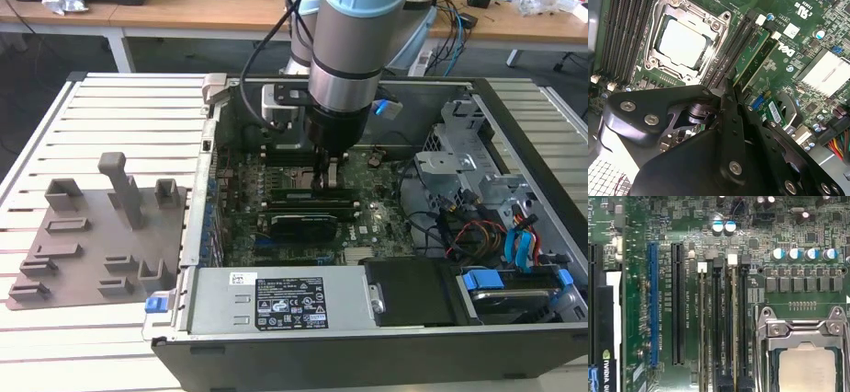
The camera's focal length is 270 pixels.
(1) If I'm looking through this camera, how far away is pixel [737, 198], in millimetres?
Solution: 205 mm.
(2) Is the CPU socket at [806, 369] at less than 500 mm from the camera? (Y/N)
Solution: Y.
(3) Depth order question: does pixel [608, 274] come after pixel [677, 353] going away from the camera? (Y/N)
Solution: N.
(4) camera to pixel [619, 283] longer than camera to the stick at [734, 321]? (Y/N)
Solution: N.
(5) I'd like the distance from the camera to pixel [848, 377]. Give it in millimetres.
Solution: 210 mm.
